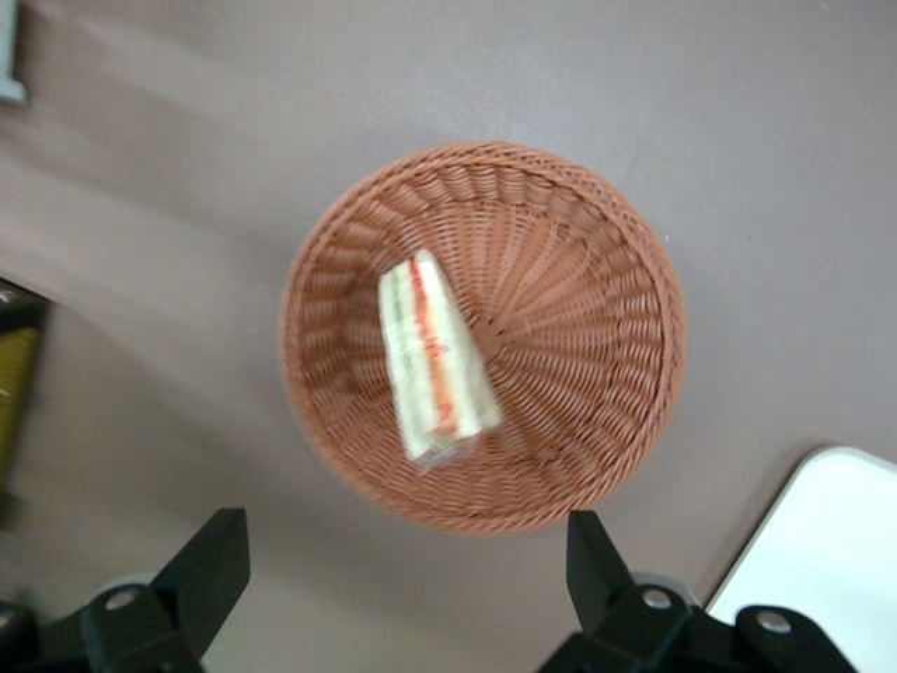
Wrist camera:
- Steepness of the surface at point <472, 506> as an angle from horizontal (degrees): 59°
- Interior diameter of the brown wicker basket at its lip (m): 0.27 m
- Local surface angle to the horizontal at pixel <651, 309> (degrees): 65°
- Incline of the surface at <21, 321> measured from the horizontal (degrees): 84°
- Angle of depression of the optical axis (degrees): 76°
